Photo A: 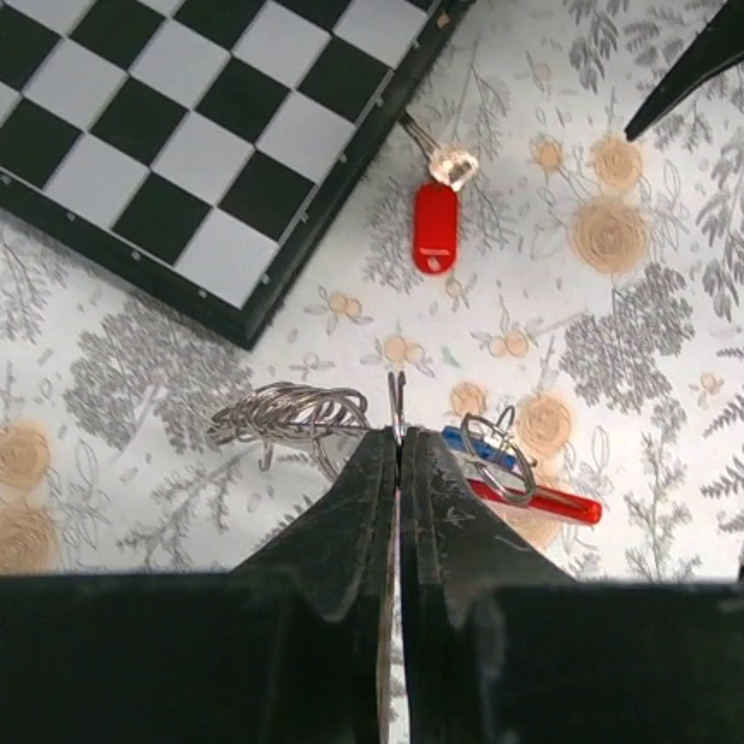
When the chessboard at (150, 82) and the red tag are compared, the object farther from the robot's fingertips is the chessboard.
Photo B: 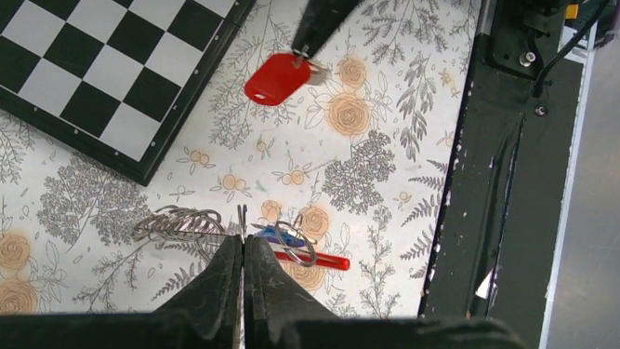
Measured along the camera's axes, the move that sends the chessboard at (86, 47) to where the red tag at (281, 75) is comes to 14.8 centimeters to the right, 6.2 centimeters down and 12.9 centimeters back.
